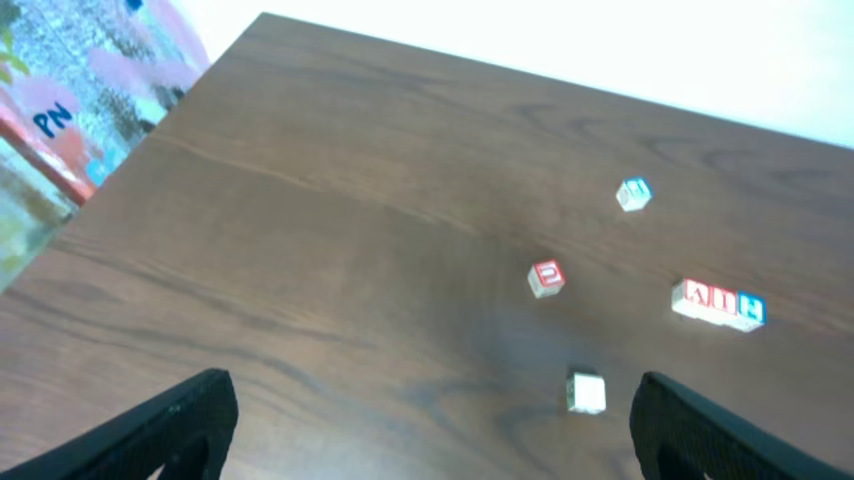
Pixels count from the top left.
In the approach direction, what's the distance between the fingertips and the block at (547,280)?
14.4in.

what's the side-to-side gap from the fingers to the block at (547,280)
5.4in to the right.

